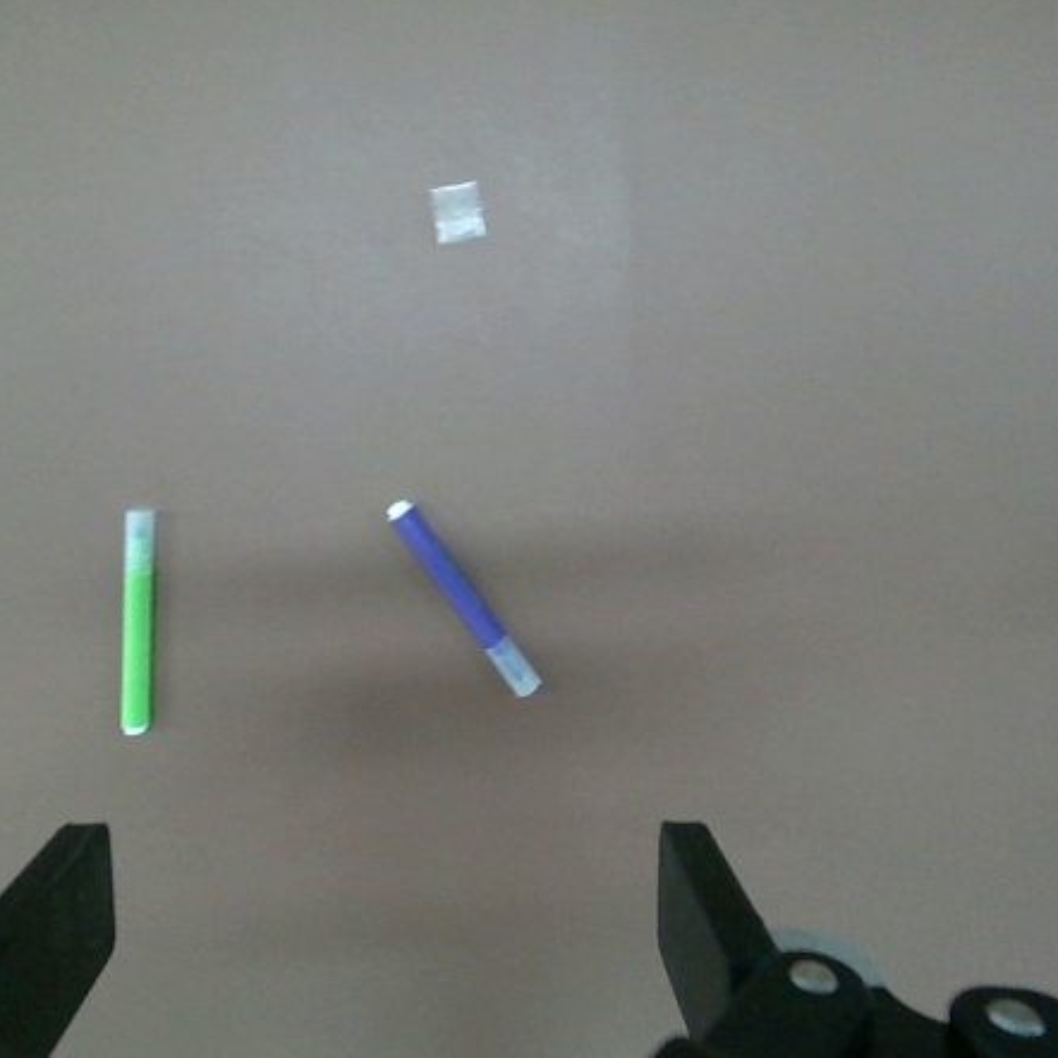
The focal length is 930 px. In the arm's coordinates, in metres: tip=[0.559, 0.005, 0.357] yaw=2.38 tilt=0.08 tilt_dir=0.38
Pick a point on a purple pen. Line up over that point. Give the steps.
Purple pen: pixel (403, 513)
Going straight down, the gripper lands at: (449, 499)
Error right in the picture ≈ -0.025 m
Error up in the picture ≈ -0.006 m
Picture right, in the arm's axes = (cos(yaw), sin(yaw)) = (cos(2.38), sin(2.38)) = (-0.724, 0.690)
Picture up, in the arm's axes = (-sin(yaw), cos(yaw)) = (-0.690, -0.724)
Move = error right × picture right + error up × picture up = -0.025 × (-0.724, 0.690) + (-0.006) × (-0.690, -0.724) = (0.022, -0.013) m
Goal = tip + move = (0.559, 0.005) + (0.022, -0.013) = (0.581, -0.008) m
Length of the move = √(0.022² + (-0.013)²) = 0.026 m
Lined up before moving (within 0.02 m)? 0.026 ≥ 0.02, so no
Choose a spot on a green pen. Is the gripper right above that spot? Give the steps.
Green pen: pixel (137, 520)
Going straight down, the gripper lands at: (449, 499)
Error right in the picture ≈ -0.177 m
Error up in the picture ≈ -0.009 m
Picture right, in the arm's axes = (cos(yaw), sin(yaw)) = (cos(2.38), sin(2.38)) = (-0.724, 0.690)
Picture up, in the arm's axes = (-sin(yaw), cos(yaw)) = (-0.690, -0.724)
Move = error right × picture right + error up × picture up = -0.177 × (-0.724, 0.690) + (-0.009) × (-0.690, -0.724) = (0.134, -0.116) m
Goal = tip + move = (0.559, 0.005) + (0.134, -0.116) = (0.693, -0.111) m
Length of the move = √(0.134² + (-0.116)²) = 0.177 m
Lined up (within 0.02 m)? 0.177 ≥ 0.02, so no
